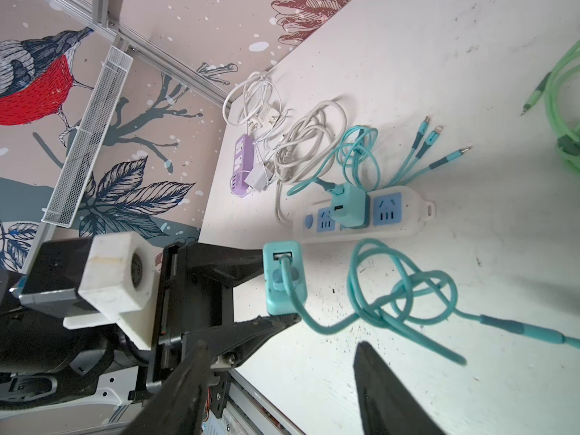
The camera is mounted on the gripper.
<question>In standard pixel coordinates, does the plug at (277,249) have a smaller x-coordinate than the power strip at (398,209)?</question>
<answer>yes</answer>
<question>Suppose the robot picks up the power strip, then the plug. Which way does its hand move between the picks, left or right?</question>
<answer>left</answer>
<question>A list sorted from nearest to farthest from the camera puts the plug before the power strip. Is that order wrong or correct?</question>
<answer>correct</answer>
